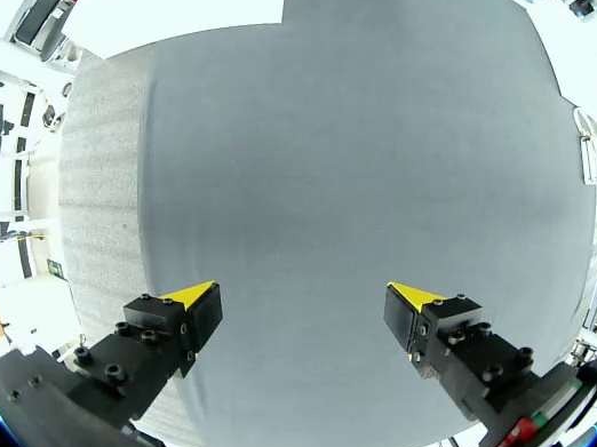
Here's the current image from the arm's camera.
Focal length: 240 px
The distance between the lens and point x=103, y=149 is 31.2cm.
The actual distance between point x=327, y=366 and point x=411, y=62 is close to 50.1cm.
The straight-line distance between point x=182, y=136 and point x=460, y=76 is 46.2cm.
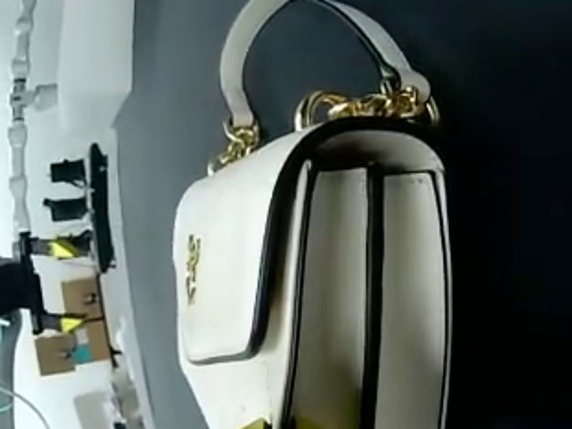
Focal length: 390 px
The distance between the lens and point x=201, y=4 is 34.3cm.
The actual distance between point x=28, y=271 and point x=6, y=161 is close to 260.8cm.
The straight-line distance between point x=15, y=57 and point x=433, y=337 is 251.5cm.
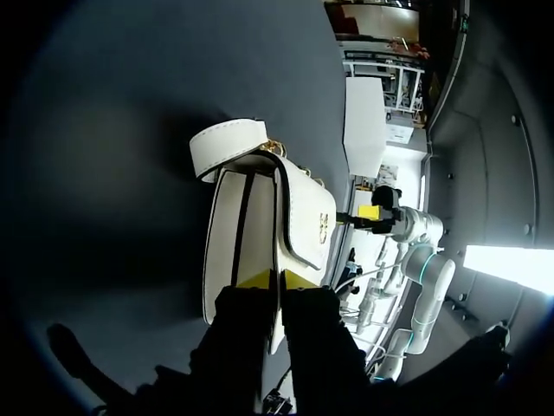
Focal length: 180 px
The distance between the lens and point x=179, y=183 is 10.1cm.
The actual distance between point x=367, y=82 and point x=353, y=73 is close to 270.9cm.
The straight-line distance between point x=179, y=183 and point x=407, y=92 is 436.3cm.
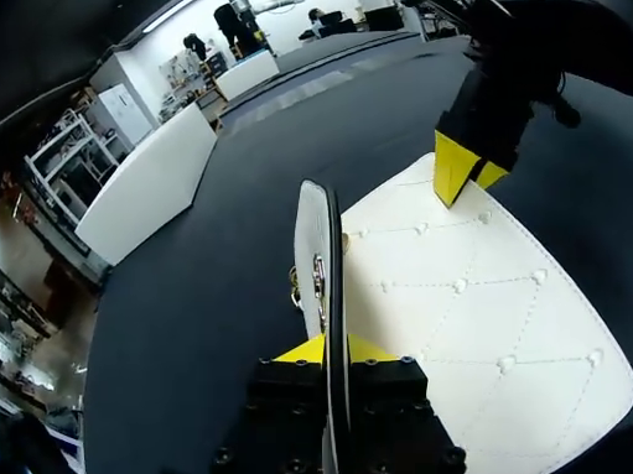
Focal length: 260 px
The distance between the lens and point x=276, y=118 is 62.2cm.
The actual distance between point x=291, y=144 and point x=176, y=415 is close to 45.4cm.
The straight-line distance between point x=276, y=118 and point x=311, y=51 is 127.0cm.
